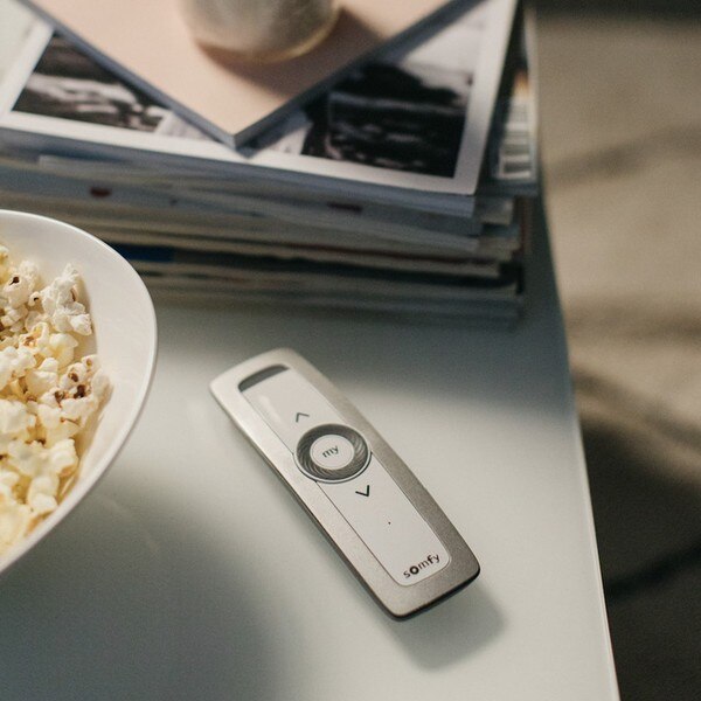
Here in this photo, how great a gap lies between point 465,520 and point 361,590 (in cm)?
7

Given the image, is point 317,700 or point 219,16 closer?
point 317,700

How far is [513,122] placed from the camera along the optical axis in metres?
0.58

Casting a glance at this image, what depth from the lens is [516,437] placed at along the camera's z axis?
0.50 m

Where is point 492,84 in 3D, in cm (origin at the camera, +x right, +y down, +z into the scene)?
(9, -17, 56)

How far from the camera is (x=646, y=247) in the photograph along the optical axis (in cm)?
114

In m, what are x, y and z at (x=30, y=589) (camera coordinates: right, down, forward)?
(-0.16, 0.12, 0.43)

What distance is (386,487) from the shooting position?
44 cm

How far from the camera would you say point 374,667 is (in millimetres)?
404

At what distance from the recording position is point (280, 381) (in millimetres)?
496

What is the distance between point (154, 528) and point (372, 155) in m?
0.24

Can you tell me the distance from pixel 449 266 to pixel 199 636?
266 millimetres

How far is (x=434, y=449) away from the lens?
0.49 meters

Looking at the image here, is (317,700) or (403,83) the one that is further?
(403,83)

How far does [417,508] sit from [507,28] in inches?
13.8

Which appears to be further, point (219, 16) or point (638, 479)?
point (638, 479)

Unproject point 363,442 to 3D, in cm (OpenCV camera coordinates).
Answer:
(1, 5, 46)

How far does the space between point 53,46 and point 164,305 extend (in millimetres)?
181

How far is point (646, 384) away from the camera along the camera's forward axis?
973 mm

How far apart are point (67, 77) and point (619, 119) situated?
98 cm

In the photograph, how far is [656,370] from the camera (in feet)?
3.24

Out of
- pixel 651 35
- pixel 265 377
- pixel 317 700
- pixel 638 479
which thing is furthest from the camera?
pixel 651 35

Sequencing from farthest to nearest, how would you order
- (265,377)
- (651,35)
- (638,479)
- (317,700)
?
(651,35)
(638,479)
(265,377)
(317,700)
